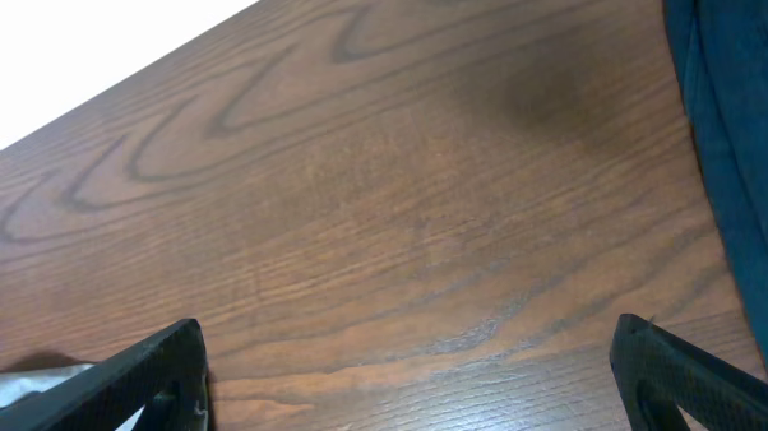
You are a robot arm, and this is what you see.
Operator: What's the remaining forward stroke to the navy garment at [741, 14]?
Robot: 18.5 cm
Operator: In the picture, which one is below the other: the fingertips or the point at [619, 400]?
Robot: the point at [619, 400]
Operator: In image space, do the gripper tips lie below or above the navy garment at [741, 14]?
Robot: below
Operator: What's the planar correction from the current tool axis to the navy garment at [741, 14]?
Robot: right 19.0 cm, up 7.0 cm
